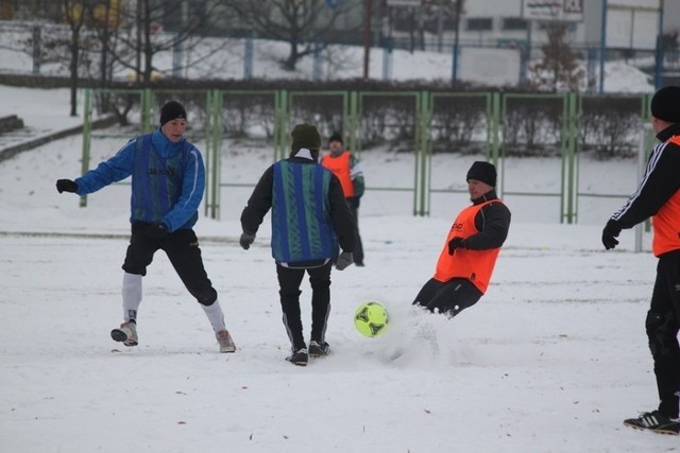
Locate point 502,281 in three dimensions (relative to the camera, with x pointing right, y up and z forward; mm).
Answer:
(1892, -645, 26828)

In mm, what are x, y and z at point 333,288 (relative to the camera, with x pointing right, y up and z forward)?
(-74, -663, 24703)

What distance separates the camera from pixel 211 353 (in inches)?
627

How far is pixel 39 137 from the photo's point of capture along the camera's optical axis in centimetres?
5719

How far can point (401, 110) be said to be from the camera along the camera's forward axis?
58156 millimetres

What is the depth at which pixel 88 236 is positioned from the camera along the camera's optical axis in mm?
35875

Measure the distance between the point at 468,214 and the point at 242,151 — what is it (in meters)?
42.4

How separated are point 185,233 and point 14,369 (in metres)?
2.23

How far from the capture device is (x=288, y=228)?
1523 centimetres

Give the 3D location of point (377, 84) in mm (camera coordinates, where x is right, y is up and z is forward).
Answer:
(1060, 4002, 64562)

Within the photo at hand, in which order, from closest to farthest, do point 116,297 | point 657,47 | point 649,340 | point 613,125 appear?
point 649,340 → point 116,297 → point 613,125 → point 657,47

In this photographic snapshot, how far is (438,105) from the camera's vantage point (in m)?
58.2

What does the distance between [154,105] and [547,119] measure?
986 centimetres

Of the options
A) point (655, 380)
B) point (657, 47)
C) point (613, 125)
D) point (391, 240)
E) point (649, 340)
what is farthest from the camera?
point (657, 47)

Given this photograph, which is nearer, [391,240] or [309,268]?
[309,268]

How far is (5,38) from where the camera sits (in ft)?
260

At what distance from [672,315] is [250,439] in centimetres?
245

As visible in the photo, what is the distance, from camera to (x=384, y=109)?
58250mm

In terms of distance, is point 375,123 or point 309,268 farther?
point 375,123

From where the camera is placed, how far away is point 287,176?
50.1 feet

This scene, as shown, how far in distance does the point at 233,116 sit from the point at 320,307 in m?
43.7

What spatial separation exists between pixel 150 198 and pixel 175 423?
4.37m

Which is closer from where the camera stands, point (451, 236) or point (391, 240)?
point (451, 236)
